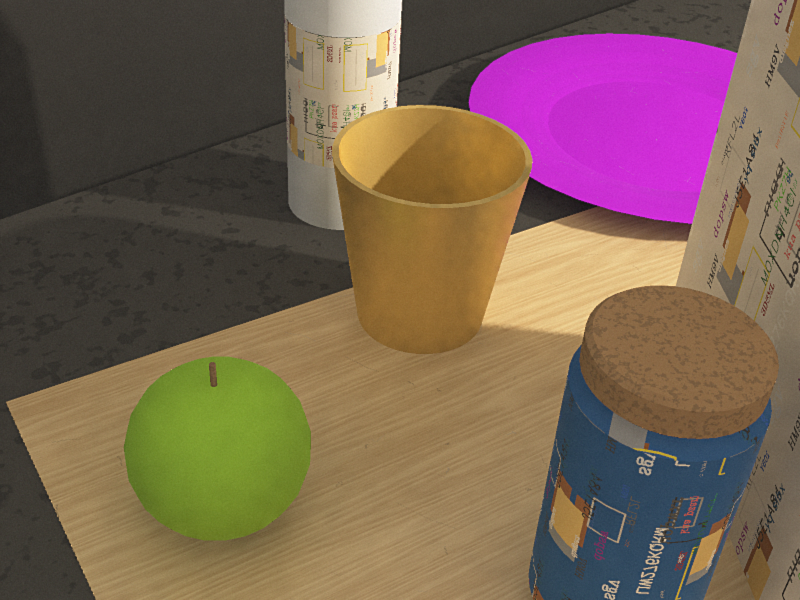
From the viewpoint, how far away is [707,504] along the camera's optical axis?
325 mm

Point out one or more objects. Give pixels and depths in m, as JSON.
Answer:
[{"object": "plate", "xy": [613, 116], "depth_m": 0.699}]

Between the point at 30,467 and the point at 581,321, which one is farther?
the point at 581,321

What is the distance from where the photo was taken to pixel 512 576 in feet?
1.336

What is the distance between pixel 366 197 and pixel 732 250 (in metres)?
0.152

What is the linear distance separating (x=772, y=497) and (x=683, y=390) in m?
0.109

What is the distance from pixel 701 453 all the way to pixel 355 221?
20.7 centimetres

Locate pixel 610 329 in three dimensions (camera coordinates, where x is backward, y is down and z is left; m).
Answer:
(-0.325, 0.009, -0.065)

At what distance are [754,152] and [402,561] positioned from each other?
20.8 cm

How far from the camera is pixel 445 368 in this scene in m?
0.500

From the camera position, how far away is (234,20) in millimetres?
736

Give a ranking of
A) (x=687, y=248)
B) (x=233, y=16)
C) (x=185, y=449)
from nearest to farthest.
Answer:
(x=185, y=449), (x=687, y=248), (x=233, y=16)

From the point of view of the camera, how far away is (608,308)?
334mm

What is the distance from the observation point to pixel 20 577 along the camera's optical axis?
1.304ft

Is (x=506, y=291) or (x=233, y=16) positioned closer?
(x=506, y=291)

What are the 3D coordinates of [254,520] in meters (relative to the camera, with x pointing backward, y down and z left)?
(-0.389, 0.082, 0.054)

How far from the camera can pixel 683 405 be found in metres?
0.302

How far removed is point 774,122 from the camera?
1.253ft
